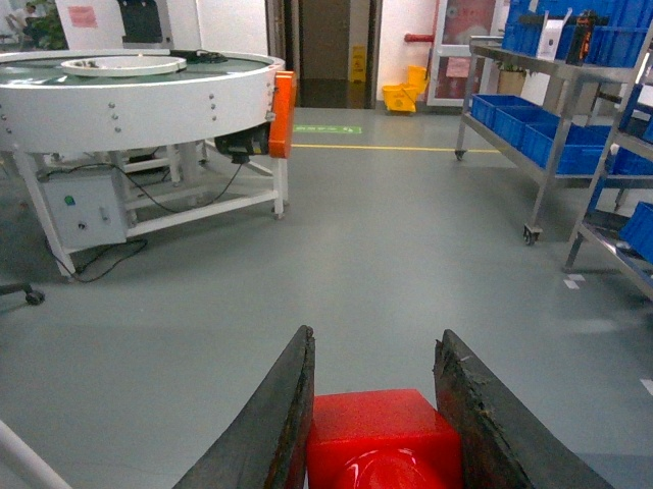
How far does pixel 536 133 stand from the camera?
2225 millimetres

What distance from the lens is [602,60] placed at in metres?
2.05

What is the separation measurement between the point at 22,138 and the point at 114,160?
1.804 ft

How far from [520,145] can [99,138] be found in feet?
7.17

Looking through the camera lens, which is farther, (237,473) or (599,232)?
(599,232)

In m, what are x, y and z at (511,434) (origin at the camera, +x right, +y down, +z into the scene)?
(0.029, 0.029, 0.067)

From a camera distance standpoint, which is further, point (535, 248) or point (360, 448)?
point (535, 248)

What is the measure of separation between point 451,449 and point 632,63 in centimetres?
242.7

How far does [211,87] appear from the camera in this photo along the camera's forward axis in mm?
1694

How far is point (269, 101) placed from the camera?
6.657ft

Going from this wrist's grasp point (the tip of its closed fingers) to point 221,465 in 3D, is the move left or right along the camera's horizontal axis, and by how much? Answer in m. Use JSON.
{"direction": "left", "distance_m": 0.025}

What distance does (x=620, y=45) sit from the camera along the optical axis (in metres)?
1.93

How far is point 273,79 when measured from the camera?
2035mm

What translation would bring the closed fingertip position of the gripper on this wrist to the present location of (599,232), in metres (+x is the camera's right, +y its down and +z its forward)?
(1.237, -0.129, 1.793)

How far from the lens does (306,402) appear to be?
0.08 m

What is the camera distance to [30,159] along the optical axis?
1.59 m

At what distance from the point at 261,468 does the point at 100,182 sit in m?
1.92

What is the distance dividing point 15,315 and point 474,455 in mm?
2081

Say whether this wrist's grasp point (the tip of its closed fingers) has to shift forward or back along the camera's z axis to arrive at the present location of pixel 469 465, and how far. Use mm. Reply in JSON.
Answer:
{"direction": "back", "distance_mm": 26}

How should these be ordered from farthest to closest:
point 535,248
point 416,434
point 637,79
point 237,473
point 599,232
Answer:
point 535,248, point 599,232, point 637,79, point 416,434, point 237,473

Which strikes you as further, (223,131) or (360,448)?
(223,131)

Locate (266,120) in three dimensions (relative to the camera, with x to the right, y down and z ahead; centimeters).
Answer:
(-32.2, -67.2, 203.9)

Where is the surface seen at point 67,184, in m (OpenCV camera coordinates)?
(-1.072, -0.288, 1.664)

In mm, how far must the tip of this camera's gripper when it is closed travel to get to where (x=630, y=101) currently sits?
1994

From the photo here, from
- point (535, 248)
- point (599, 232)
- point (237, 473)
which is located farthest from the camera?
point (535, 248)

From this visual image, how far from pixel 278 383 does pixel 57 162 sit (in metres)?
2.21

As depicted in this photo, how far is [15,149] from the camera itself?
5.054 ft
